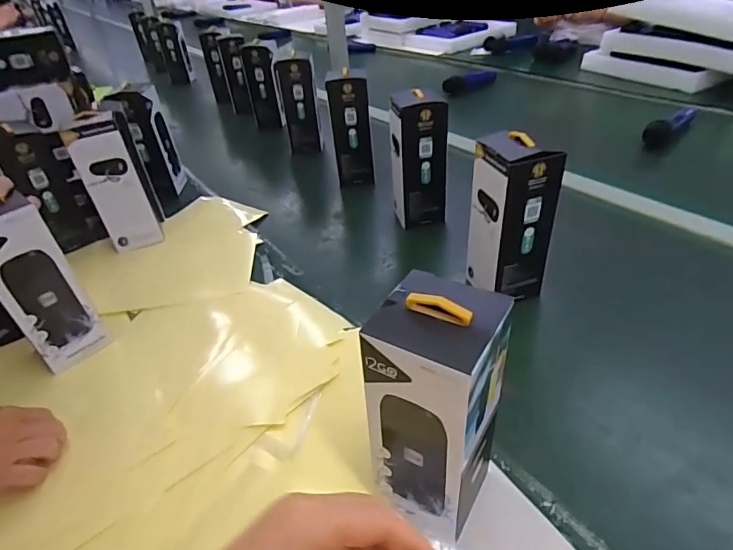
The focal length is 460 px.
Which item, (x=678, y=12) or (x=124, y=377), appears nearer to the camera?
(x=124, y=377)

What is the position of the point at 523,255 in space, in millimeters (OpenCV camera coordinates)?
(193, -24, 570)

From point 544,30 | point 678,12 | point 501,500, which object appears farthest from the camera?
point 544,30

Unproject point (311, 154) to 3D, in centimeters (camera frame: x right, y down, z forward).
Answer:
(-13.3, -28.9, 111.4)

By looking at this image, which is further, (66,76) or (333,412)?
(66,76)

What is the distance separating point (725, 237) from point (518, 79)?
37.71 inches

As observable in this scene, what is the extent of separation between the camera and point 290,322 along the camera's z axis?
0.64 metres

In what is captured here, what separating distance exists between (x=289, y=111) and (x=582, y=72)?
1.03 meters

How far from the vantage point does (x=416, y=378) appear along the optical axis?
27.9 centimetres

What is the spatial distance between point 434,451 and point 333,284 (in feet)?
1.39

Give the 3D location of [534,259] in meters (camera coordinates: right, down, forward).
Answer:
(0.213, -0.020, 0.585)

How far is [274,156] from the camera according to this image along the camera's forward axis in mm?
1355

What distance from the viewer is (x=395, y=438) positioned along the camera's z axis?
333 mm

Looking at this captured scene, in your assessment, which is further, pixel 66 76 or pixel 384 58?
pixel 384 58

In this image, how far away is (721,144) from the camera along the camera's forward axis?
1.13 meters

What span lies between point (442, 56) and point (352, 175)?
1159 millimetres

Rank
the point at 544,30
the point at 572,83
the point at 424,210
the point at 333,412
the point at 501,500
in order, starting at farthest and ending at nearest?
the point at 544,30 > the point at 572,83 > the point at 424,210 > the point at 333,412 > the point at 501,500

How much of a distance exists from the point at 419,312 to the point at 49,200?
28.80 inches

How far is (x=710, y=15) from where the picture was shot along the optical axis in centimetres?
118.3

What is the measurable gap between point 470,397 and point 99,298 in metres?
0.68

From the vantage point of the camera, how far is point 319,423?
456 mm

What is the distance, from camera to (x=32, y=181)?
720mm

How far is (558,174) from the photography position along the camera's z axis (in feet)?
1.71
